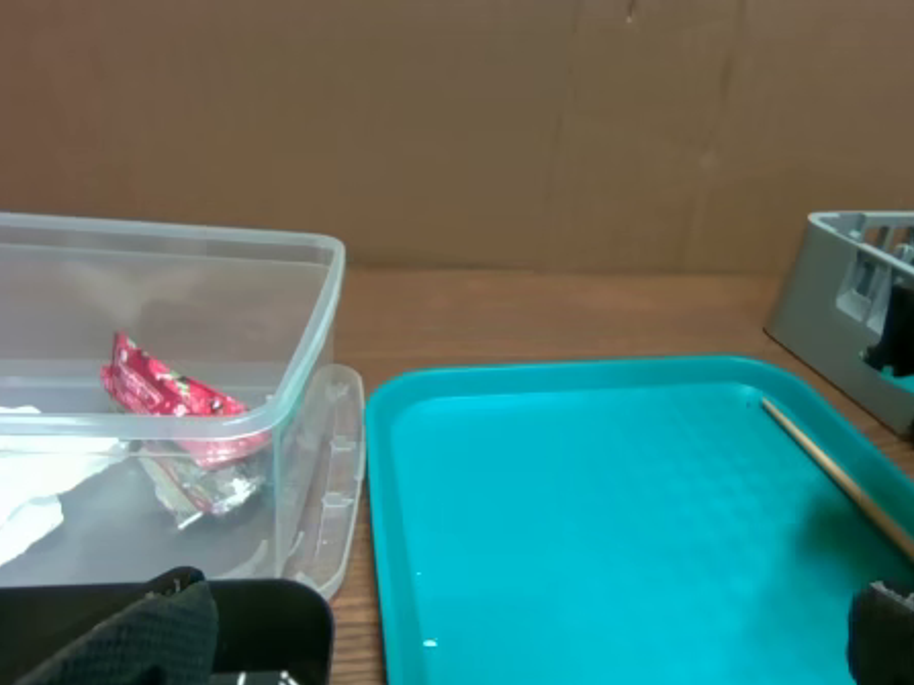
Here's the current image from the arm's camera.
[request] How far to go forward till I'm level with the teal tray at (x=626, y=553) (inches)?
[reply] 7.3 inches
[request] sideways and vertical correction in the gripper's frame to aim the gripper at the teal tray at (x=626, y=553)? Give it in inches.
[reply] right 1.7 inches; down 6.0 inches
